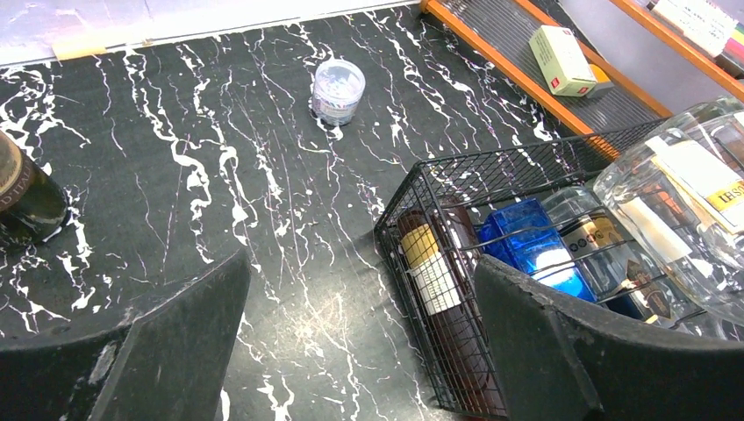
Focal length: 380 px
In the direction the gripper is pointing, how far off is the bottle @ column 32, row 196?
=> About 5.0 inches
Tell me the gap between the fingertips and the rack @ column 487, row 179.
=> About 15.5 inches
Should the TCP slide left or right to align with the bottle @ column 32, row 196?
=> Left
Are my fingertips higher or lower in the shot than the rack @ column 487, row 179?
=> Lower
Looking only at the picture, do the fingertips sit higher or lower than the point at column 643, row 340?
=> Higher
